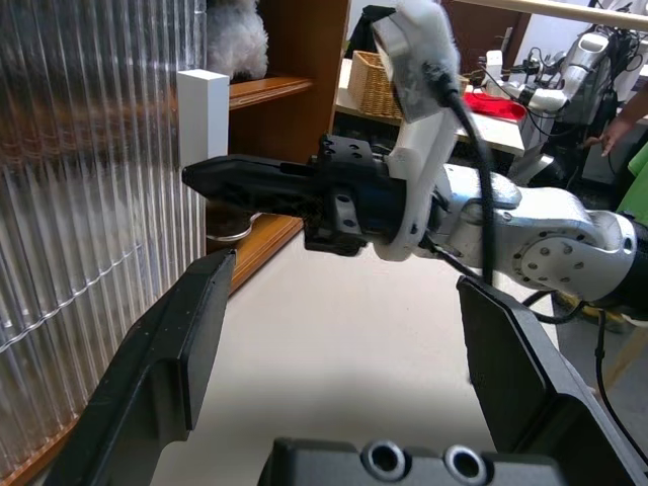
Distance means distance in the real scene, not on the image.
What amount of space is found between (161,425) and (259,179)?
14.4 centimetres

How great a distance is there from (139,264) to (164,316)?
0.15 metres

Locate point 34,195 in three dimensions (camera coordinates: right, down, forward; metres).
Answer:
(-0.106, -0.018, 0.144)

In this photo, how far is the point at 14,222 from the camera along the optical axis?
5.55 inches

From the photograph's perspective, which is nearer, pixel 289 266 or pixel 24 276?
pixel 24 276

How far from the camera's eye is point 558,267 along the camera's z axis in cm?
23.4

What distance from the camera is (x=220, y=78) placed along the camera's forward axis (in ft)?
0.61

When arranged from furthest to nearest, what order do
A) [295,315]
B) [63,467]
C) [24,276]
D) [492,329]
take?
[295,315], [24,276], [492,329], [63,467]

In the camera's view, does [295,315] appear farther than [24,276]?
Yes

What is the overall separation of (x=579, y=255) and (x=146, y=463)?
0.792ft

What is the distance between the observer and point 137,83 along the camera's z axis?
0.17 metres

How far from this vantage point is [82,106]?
0.492ft

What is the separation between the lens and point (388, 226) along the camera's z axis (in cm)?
20.7

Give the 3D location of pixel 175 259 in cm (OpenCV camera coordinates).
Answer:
(-9.0, 0.9, 24.2)

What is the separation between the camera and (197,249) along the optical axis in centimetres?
26.2

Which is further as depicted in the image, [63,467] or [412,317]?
[412,317]

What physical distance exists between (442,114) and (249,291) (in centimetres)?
25.2

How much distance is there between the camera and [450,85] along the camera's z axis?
15.8 centimetres

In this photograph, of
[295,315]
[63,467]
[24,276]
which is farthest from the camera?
[295,315]

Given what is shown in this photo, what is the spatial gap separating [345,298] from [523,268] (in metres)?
0.17

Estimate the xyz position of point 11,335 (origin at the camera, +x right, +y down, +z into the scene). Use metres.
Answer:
(-0.124, 0.036, 0.157)

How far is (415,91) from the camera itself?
0.536 feet

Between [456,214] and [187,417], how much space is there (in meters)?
0.18
